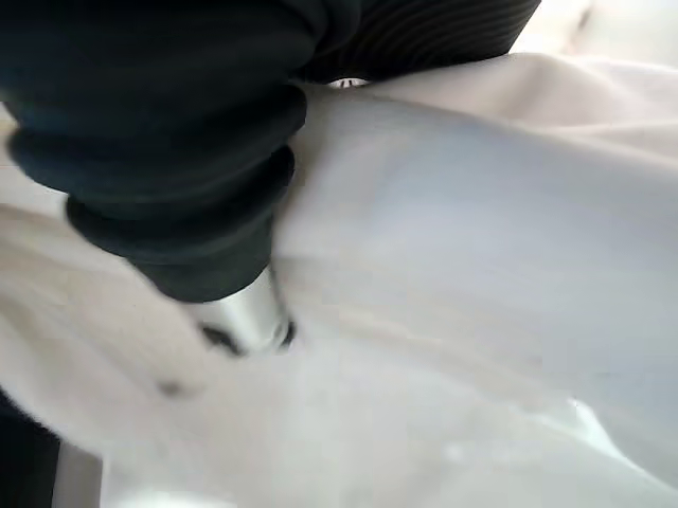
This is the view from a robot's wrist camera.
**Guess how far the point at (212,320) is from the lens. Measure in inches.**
~3.3 inches

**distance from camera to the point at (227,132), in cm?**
~5.4 centimeters

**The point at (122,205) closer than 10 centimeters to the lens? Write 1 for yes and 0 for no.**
1

